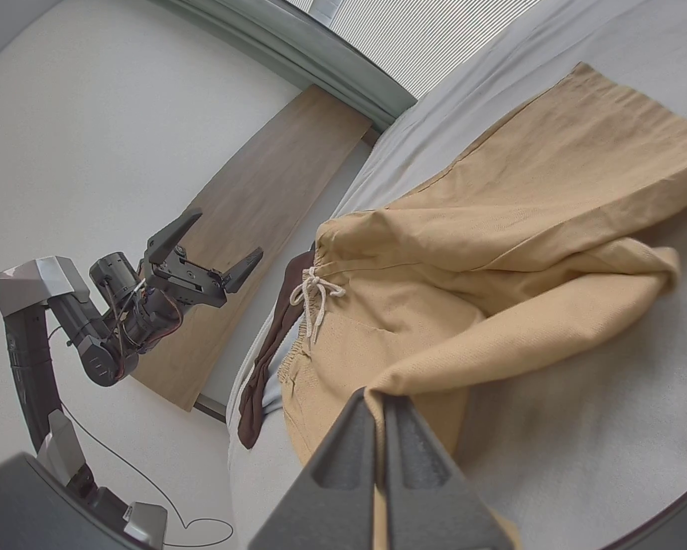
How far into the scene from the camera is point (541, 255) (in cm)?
9.8

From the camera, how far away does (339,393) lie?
0.807 ft

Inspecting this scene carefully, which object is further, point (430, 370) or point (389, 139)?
point (389, 139)

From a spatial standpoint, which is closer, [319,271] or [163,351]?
[319,271]

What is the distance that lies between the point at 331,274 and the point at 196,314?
69.7 centimetres

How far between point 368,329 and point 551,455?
0.19 m

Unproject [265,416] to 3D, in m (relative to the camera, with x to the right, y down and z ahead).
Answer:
(-0.141, 0.248, 0.424)

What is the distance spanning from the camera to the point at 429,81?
0.97m

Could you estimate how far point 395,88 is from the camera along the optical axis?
101.5cm

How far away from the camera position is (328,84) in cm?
110.3

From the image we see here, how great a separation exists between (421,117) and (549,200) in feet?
2.31

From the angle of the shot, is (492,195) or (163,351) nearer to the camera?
(492,195)

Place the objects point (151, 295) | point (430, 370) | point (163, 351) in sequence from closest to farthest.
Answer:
point (430, 370) < point (151, 295) < point (163, 351)

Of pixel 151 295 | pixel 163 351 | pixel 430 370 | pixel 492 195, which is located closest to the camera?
pixel 430 370

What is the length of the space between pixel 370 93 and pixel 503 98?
1004 millimetres

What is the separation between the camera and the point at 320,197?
1.07 meters

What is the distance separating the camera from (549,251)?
0.09 m

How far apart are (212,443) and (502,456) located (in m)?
1.00

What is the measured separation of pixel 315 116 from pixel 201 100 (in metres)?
0.56

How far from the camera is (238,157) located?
0.97 m

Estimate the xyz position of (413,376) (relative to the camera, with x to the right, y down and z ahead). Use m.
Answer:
(0.022, 0.033, 0.079)

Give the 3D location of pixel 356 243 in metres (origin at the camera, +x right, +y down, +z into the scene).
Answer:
(0.014, -0.034, 0.280)

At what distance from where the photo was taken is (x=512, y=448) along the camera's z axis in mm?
96
